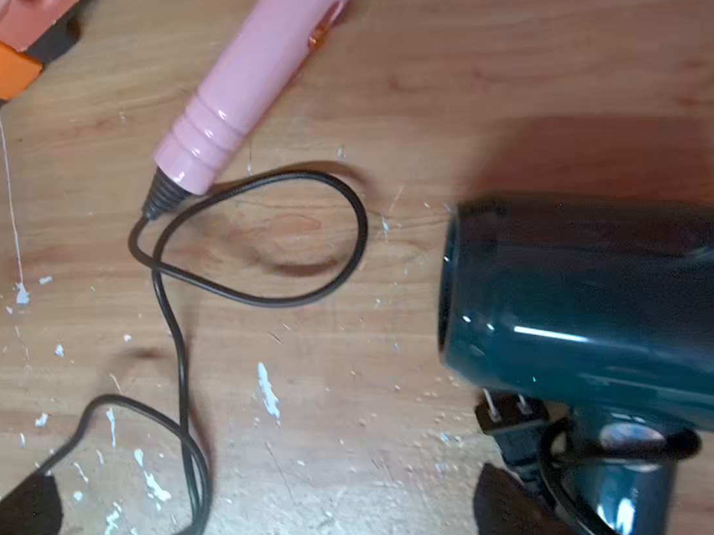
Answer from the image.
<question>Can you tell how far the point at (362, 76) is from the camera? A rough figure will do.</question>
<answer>Approximately 19 centimetres.</answer>
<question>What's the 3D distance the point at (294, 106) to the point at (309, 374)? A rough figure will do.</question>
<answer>Approximately 12 centimetres.</answer>
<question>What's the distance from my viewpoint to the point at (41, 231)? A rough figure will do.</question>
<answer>Approximately 21 centimetres.</answer>
